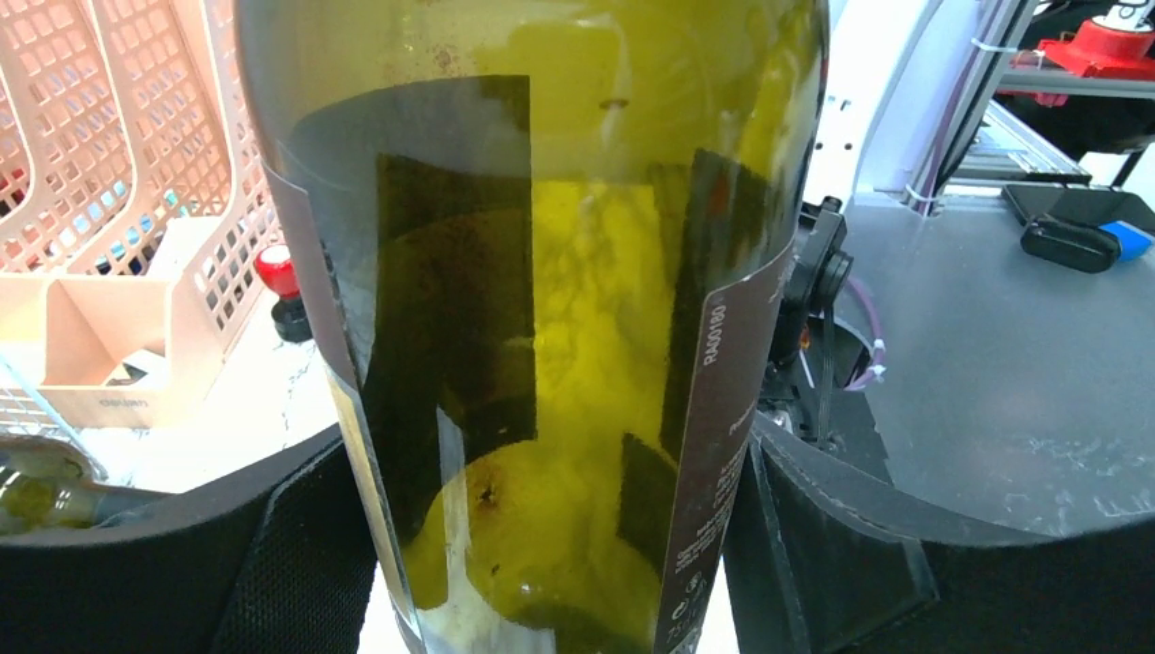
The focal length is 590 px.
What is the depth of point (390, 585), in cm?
9.2
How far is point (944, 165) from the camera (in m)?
0.693
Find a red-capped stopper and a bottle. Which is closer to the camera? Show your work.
Red-capped stopper: pixel (274, 265), depth: about 44.9 cm
Bottle: pixel (535, 153), depth: about 5.9 cm
Depths: 5.9 < 44.9
Closer to the camera: bottle
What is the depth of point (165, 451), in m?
0.407
